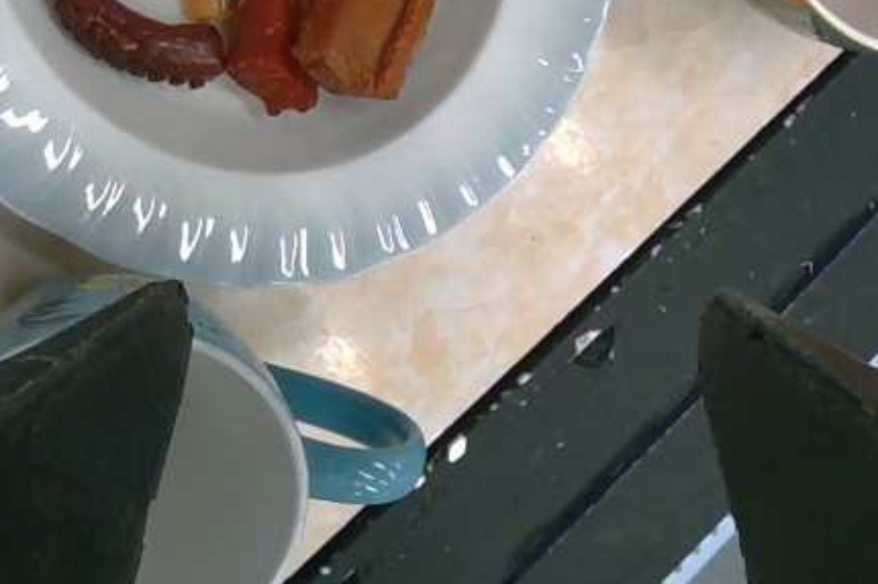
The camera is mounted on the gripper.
> Fingertips to the white ribbed-rim plate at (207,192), what's the distance? Don't use digits.
twelve centimetres
> Range to the blue handle? Don't use digits.
twenty-two centimetres
> how far from the blue-handled mug are the gripper tips right now
Don't use digits.
eight centimetres
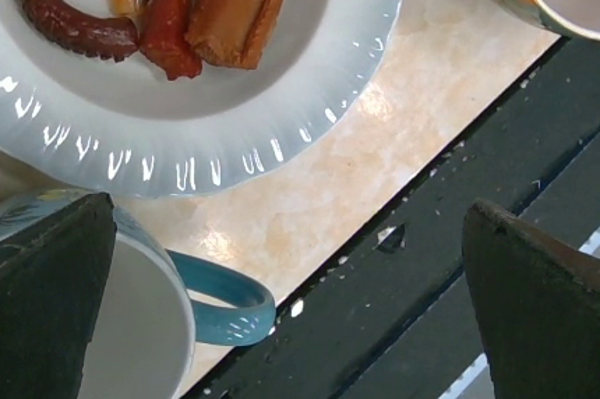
> Fingertips to the white ribbed-rim plate at (126,133), what's the distance? Don't use digits.
twelve centimetres
> Range to the blue-handled mug? Don't use digits.
twenty centimetres
> how far from the blue handle are the gripper tips right now
Don't use digits.
eight centimetres
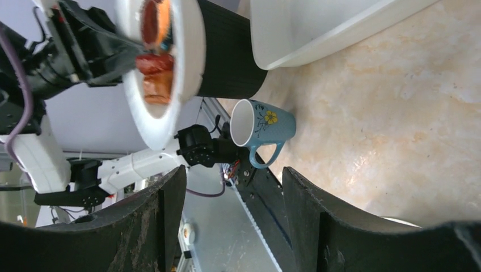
> Fingertips to the white dish at (303,29), what's the distance? Don't use digits.
thirty-nine centimetres
